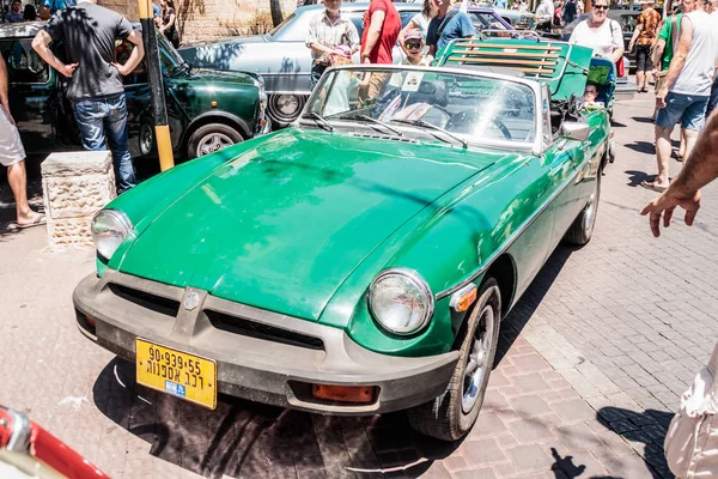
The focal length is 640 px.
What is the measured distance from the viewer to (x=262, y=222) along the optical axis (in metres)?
3.03

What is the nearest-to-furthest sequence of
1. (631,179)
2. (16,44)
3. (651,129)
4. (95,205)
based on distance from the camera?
(95,205)
(16,44)
(631,179)
(651,129)

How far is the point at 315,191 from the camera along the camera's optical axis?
3.32m

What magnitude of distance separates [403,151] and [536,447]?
5.99 ft

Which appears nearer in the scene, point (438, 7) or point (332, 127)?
point (332, 127)

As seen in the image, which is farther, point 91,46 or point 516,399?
point 91,46

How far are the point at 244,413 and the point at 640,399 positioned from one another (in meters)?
2.15

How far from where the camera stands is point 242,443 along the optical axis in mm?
3068

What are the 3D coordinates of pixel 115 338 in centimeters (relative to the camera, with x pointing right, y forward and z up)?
(-108, 283, -44)

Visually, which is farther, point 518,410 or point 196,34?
point 196,34

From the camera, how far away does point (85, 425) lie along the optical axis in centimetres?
316

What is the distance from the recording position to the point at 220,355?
2.56 metres

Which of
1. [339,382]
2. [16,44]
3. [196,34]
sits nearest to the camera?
[339,382]

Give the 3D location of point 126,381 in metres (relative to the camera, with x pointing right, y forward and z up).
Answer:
(-1.29, 3.53, -0.78)

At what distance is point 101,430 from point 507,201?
91.8 inches

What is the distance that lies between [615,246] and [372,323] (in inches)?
153

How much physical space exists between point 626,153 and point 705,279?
436 cm

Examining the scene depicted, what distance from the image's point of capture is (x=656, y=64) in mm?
8727

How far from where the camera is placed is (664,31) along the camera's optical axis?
29.4 feet

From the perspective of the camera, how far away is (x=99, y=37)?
561cm

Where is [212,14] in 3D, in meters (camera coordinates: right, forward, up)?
(-3.79, 16.52, 5.80)

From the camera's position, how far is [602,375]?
3.73 m

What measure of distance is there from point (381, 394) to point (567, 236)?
11.8 ft
